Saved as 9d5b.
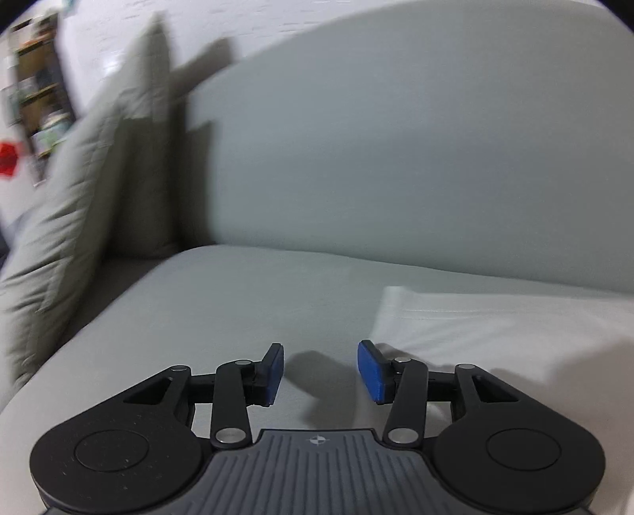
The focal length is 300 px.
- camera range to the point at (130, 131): 33.1 centimeters
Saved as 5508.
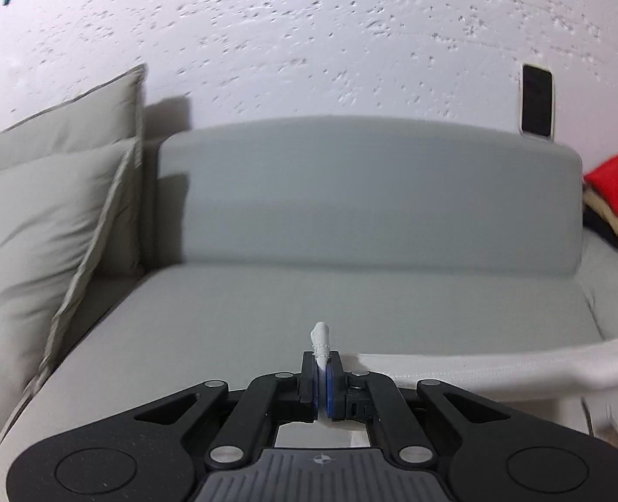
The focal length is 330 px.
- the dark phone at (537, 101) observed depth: 50.4 centimeters
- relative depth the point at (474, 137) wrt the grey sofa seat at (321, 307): 6.9 centimeters
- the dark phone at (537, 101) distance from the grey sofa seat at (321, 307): 61.1 centimeters
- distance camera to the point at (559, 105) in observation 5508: 49.7 centimeters
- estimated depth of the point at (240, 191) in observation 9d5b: 30.7 centimeters
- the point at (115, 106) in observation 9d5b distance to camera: 28.4 centimeters
